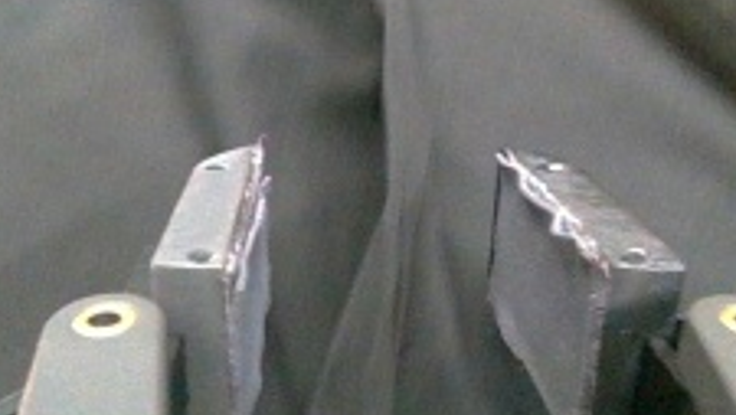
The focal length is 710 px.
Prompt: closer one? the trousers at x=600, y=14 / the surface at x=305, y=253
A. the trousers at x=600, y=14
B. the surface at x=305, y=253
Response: B.

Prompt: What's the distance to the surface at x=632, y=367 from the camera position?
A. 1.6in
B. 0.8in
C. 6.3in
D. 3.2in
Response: D.

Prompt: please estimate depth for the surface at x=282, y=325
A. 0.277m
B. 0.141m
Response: B.

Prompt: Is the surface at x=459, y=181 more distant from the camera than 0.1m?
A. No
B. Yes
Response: B.

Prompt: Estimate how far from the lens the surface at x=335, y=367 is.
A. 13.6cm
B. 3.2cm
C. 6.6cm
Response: A.

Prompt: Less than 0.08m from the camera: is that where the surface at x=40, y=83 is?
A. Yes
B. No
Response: B.

